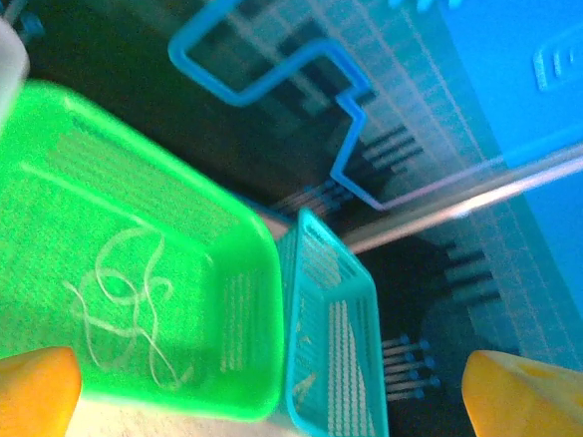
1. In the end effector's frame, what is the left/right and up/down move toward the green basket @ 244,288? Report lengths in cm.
Left 4 cm and down 25 cm
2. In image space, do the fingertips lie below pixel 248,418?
No
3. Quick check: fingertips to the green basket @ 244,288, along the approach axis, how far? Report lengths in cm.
37 cm
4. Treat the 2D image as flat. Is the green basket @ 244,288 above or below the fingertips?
Above
